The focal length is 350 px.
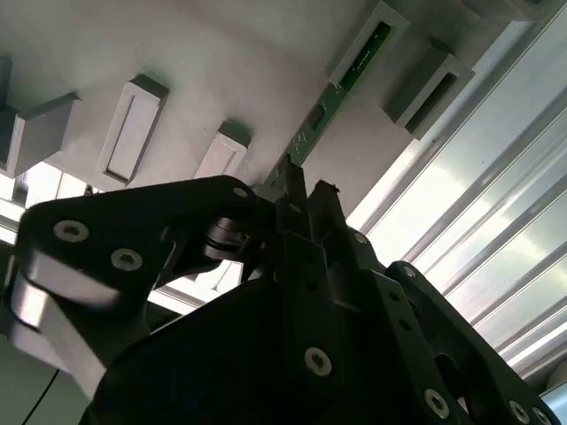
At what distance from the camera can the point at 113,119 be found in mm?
173

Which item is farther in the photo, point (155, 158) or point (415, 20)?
point (155, 158)

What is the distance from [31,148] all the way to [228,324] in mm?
148

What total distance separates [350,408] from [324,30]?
15.2 centimetres

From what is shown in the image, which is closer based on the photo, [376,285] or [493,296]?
[376,285]

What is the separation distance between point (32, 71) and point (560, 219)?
30.9 centimetres

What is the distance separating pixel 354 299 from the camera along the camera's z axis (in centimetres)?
9.9

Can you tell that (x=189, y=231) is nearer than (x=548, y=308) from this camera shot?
Yes

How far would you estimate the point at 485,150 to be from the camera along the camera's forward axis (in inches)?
7.65

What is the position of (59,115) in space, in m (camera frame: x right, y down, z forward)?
(-0.110, -0.047, 0.172)

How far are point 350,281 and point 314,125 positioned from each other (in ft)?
0.292

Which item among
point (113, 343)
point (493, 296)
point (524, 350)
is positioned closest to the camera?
point (113, 343)

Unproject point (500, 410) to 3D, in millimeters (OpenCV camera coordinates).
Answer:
(49, 45, 78)

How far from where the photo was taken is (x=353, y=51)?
0.469ft

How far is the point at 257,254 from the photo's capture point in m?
0.116

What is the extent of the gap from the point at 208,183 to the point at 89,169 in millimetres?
124

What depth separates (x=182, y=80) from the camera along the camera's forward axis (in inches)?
6.79

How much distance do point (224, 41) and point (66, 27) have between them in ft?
0.243

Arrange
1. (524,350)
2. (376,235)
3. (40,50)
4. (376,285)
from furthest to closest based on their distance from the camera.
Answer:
(524,350), (376,235), (40,50), (376,285)

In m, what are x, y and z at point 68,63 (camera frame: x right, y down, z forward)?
(-0.105, -0.072, 0.170)

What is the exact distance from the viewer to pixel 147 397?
2.12 inches

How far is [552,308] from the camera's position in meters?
0.253

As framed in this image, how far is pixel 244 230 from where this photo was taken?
110 mm
